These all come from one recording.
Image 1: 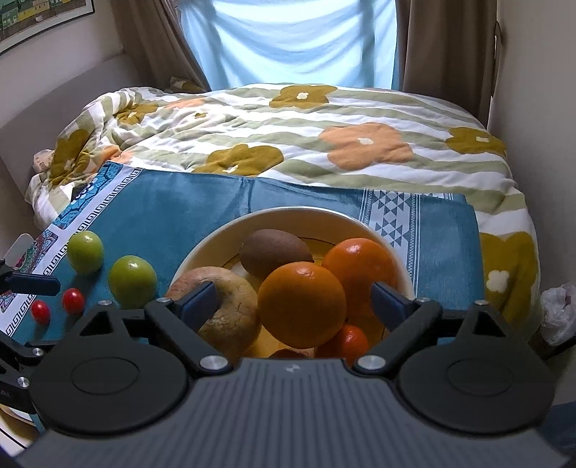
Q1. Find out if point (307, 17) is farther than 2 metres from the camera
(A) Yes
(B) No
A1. B

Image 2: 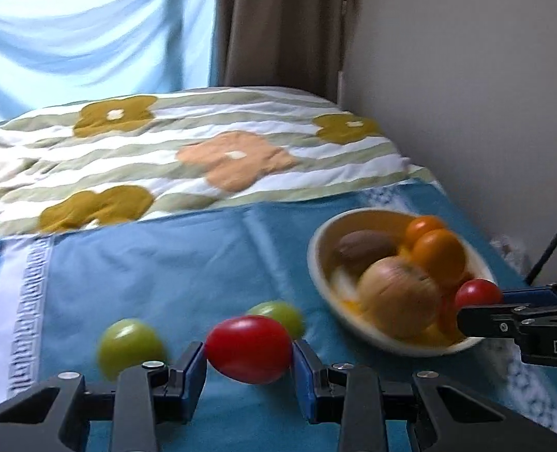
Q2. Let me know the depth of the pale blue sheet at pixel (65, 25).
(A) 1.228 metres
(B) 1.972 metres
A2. A

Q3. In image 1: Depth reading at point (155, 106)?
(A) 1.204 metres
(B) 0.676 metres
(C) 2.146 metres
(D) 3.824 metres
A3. A

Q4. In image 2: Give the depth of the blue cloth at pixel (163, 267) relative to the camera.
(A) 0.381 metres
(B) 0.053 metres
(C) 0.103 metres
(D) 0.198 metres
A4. A

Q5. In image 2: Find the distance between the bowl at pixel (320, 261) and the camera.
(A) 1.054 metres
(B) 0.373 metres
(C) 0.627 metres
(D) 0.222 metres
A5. B

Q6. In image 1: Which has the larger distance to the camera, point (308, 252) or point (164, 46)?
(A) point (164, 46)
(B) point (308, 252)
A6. A

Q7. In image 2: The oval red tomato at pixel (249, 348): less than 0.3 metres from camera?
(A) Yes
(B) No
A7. A

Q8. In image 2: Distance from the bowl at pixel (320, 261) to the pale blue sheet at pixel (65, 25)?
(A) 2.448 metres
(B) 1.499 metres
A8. B

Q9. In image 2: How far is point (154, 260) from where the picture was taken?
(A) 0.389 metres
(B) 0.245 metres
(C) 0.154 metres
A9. A

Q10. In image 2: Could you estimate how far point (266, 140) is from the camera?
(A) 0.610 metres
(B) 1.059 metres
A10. B

